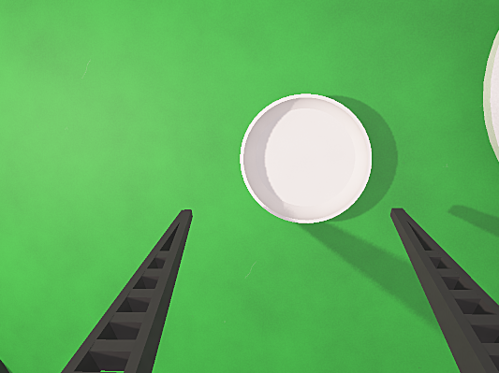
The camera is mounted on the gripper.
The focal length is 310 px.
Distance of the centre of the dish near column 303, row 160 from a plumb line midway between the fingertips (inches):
0.9in
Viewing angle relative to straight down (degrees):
16°
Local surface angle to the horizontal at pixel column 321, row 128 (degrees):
0°
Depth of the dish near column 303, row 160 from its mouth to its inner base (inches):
0.4in
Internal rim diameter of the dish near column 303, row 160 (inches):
2.6in
